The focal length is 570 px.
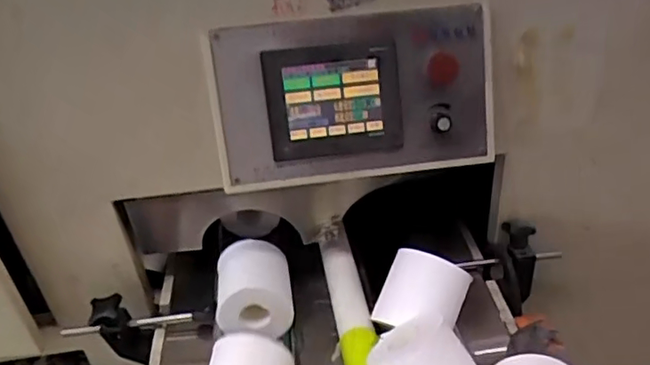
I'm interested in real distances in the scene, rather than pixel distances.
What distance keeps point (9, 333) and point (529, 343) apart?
2.354 feet

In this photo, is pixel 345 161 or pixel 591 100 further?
pixel 591 100

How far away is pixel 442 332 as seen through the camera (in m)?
0.628

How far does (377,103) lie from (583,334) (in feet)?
2.099

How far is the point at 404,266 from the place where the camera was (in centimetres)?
75.9

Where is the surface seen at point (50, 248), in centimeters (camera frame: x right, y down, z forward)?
(-37.7, 9.0, 80.1)

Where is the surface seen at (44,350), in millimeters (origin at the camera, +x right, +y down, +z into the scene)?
(-413, 247, 860)

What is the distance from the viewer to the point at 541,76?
71.4 cm

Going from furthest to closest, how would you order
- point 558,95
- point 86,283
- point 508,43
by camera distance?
point 86,283, point 558,95, point 508,43

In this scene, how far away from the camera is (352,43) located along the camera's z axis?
648mm

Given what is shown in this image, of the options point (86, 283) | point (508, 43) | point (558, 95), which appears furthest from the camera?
point (86, 283)

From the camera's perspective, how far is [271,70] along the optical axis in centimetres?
64.8

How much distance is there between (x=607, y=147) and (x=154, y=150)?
654mm

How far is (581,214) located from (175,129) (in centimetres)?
62.1

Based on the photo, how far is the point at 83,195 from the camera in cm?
76.2

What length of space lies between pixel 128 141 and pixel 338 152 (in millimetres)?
274

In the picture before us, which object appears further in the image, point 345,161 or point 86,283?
point 86,283

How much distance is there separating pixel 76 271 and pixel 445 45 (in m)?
0.589

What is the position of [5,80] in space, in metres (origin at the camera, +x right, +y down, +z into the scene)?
(-0.369, -0.118, 0.675)

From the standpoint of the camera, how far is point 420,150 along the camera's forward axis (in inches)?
27.11

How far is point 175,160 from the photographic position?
29.88 inches

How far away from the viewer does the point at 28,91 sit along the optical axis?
0.688 m

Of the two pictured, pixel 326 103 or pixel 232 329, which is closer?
pixel 326 103
